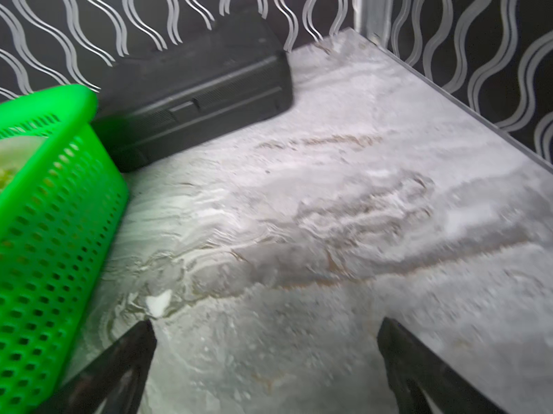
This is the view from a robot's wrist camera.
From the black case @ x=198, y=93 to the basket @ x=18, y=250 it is 180 mm.
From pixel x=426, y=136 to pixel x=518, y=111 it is 81 mm.
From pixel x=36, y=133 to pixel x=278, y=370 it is 299 mm.
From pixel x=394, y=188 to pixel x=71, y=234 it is 251 mm.
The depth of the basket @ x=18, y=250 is 132 mm.
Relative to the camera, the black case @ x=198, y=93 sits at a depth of 232 mm.
